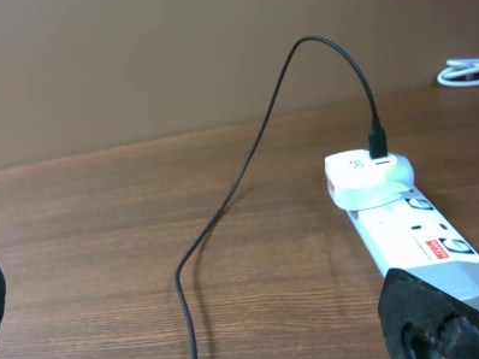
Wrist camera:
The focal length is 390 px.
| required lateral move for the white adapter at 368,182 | right |
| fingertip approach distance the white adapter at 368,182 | 21.6 cm |
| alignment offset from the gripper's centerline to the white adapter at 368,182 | right: 14.8 cm, down: 9.6 cm |
